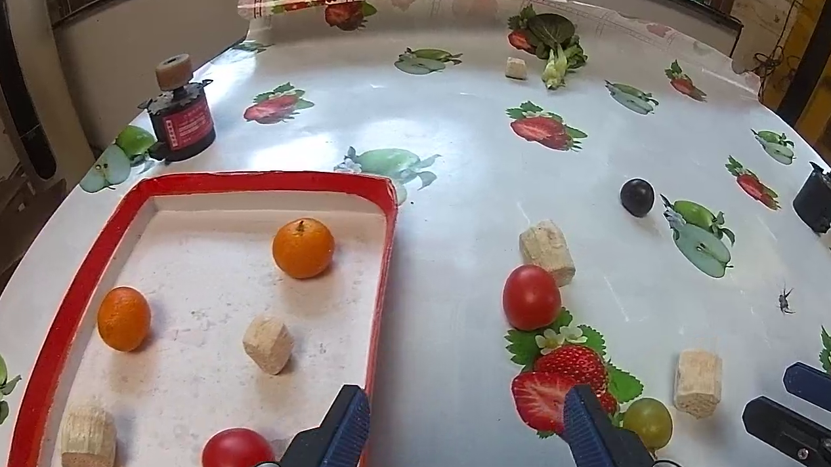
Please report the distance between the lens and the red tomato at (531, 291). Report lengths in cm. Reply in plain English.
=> From where the picture was taken, the red tomato at (531, 291) is about 20.5 cm away.
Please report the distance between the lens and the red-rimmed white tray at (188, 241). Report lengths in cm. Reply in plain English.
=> From where the picture was taken, the red-rimmed white tray at (188, 241) is about 22.9 cm away.
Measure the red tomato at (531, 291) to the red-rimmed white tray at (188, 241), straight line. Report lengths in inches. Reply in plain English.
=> Measured point to point, the red tomato at (531, 291) and the red-rimmed white tray at (188, 241) are 8.9 in apart.
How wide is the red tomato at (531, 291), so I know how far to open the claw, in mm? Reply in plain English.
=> Measured across, the red tomato at (531, 291) comes to 30 mm.
